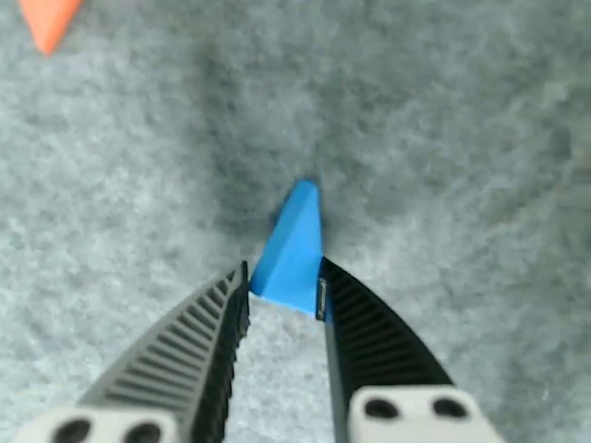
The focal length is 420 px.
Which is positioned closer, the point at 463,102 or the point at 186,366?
the point at 186,366

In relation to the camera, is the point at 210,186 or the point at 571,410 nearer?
the point at 210,186

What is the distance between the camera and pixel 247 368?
0.523ft

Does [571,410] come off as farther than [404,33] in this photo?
Yes

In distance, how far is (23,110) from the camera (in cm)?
11.7

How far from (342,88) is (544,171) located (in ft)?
0.233

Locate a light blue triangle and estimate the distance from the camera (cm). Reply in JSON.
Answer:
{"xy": [294, 250], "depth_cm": 12.7}

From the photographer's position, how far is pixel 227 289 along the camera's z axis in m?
0.112

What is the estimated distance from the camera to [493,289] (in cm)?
15.5

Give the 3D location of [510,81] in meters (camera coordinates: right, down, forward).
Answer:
(0.063, -0.039, 0.119)

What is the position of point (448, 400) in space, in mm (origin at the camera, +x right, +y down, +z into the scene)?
(28, 32, 75)

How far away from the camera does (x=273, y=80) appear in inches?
4.57

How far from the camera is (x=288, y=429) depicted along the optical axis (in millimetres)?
184

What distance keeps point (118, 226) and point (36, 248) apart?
0.028 metres

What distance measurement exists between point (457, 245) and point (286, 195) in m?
0.062

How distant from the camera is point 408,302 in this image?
15.6 cm

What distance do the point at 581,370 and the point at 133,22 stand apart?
0.712ft

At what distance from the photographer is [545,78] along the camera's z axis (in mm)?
119
